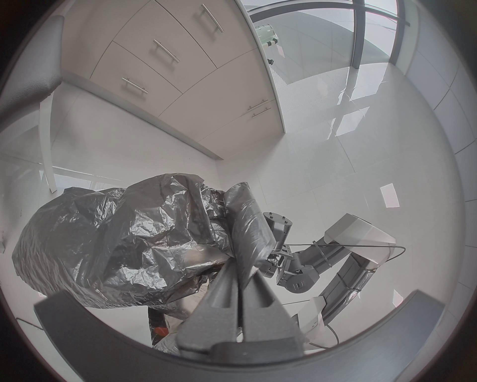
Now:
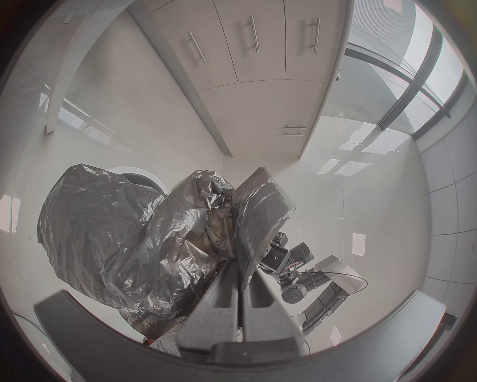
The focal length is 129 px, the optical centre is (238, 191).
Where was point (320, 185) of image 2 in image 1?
[316, 149]
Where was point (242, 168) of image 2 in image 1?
[235, 165]
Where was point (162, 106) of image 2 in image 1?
[134, 142]
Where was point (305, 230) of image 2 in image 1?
[318, 200]
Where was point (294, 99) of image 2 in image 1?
[239, 80]
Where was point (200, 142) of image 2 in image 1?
[183, 157]
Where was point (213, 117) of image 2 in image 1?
[183, 132]
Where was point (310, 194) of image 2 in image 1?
[309, 162]
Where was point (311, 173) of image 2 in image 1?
[302, 141]
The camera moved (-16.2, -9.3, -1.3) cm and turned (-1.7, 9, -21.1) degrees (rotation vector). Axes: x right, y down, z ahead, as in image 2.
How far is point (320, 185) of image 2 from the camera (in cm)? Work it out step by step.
Match in image 1: (316, 149)
Lens distortion: too large to triangulate
Estimated depth ≈ 105.8 cm
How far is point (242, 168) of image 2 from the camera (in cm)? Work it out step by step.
Match in image 1: (235, 165)
Lens distortion: small
Without the rotation = (235, 165) rotated by (1.7, -9, 21.1) degrees = (225, 158)
Disparity in x = 225 − 242 = -17 px
Pixels from centre = 225 − 238 = -13 px
Depth = (focal length × move right − pixels from centre × move ahead) ÷ disparity = (129 × (-16.2) − (-13) × (-1.3)) ÷ (-17) = (-2089.8 − 16.9) ÷ (-17) = -2106.7 ÷ (-17) = 123.9 cm
